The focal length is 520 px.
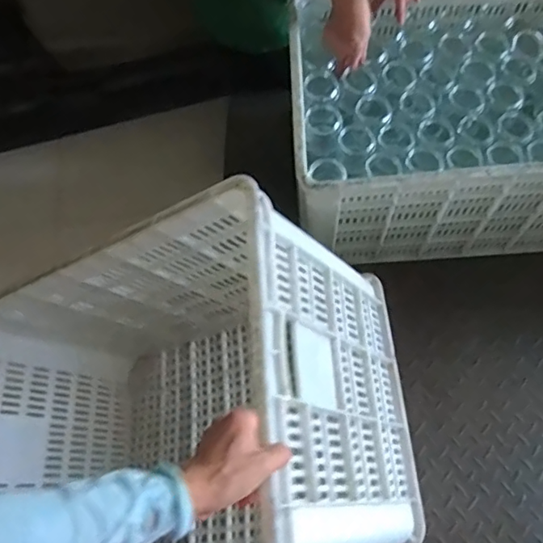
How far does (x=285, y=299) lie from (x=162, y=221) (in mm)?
200

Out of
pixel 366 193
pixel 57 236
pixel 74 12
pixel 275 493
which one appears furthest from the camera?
pixel 57 236

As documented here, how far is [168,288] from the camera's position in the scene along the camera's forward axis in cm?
84.6

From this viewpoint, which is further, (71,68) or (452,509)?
(71,68)

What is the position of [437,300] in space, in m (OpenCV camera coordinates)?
(0.348, 0.060, 1.073)

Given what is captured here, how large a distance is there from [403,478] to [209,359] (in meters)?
0.44

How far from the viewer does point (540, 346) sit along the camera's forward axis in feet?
3.36

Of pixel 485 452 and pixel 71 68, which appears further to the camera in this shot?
pixel 71 68

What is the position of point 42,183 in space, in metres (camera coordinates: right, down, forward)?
(-0.622, -0.243, 1.473)

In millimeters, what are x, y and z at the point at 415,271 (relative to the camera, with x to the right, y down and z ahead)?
(310, -1, 1100)

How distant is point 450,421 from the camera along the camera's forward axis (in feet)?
3.25

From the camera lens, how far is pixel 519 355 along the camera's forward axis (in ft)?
3.35

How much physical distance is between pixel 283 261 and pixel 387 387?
0.28 metres

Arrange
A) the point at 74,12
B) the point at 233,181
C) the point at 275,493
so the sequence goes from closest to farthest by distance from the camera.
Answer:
the point at 275,493 → the point at 233,181 → the point at 74,12

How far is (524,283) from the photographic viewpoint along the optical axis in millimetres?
1066

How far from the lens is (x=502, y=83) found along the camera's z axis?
2.891ft

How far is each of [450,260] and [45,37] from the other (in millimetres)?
1098

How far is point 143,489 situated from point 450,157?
2.255 ft

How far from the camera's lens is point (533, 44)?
0.90m

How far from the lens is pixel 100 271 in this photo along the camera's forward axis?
0.78 m

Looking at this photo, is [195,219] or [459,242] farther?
[459,242]

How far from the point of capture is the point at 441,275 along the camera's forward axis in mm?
1086

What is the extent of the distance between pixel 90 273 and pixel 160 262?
10.2 centimetres
